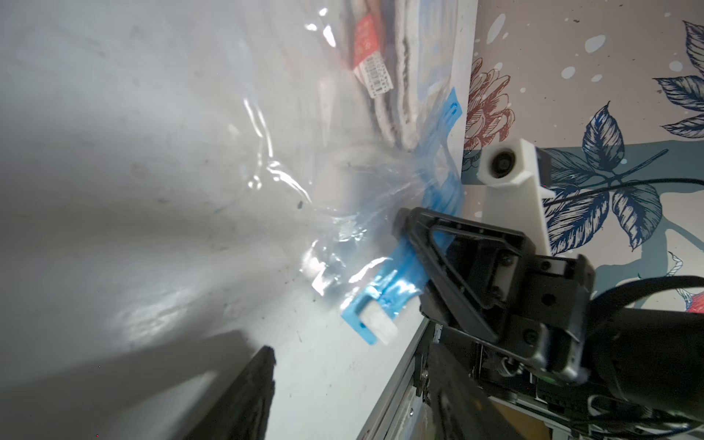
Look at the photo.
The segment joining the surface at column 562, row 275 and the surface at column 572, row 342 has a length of 35 mm.
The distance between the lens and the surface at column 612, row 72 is 506 mm.
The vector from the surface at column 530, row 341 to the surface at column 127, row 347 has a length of 172 mm.
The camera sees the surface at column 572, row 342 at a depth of 129 mm.
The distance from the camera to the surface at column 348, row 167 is 136 mm.
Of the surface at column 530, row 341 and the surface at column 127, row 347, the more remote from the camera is the surface at column 530, row 341.
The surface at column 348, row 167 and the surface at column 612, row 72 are 700 mm apart.
